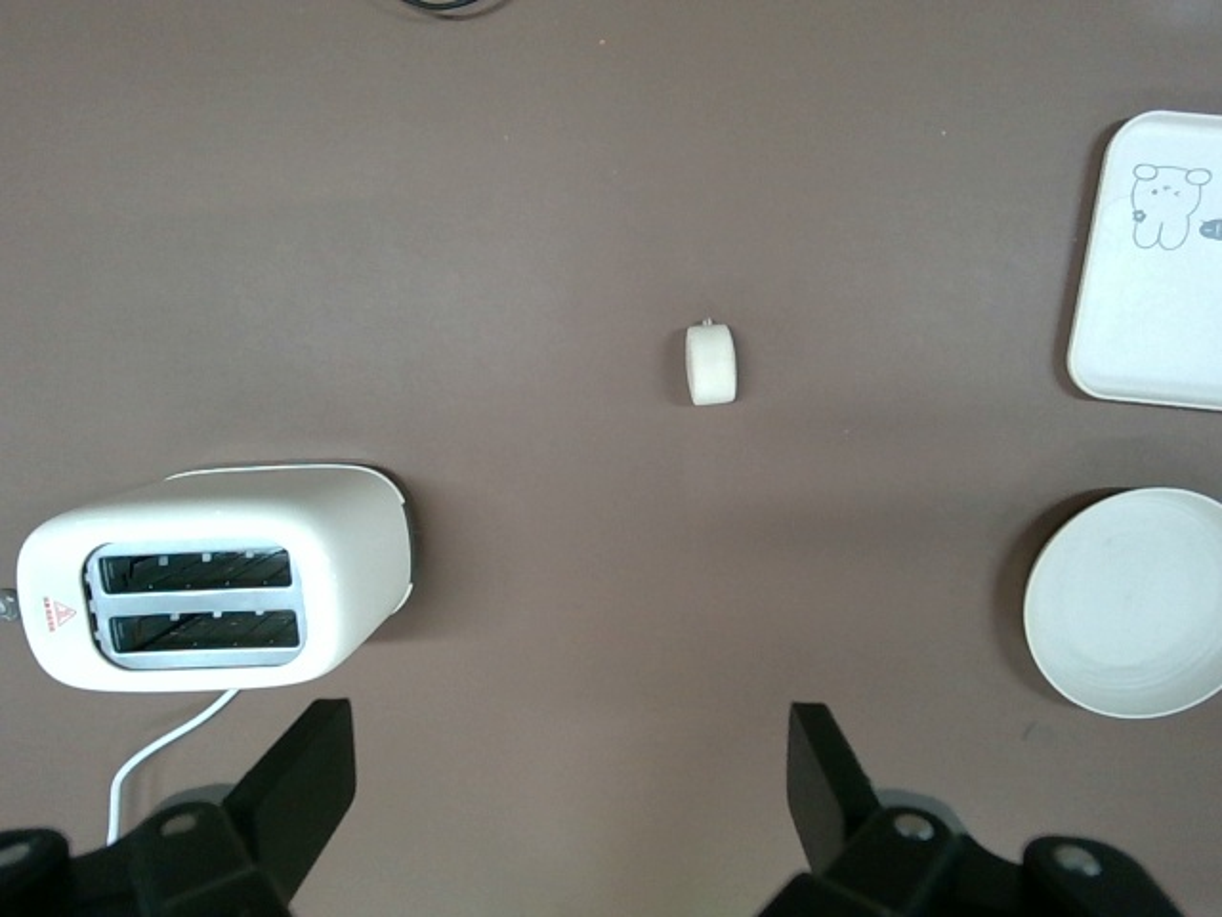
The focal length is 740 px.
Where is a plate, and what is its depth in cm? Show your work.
Position in the image: (1121, 612)
Edge pixels: (1123, 493), (1123, 717)
Apparent size = 717 - 493 = 224 px
True size: about 19.8 cm
Depth = focal length * true size / apparent size = 740 * 19.8 / 224 = 65.4 cm
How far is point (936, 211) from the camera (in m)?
0.589
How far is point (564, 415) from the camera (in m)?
0.621
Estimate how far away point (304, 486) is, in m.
0.553
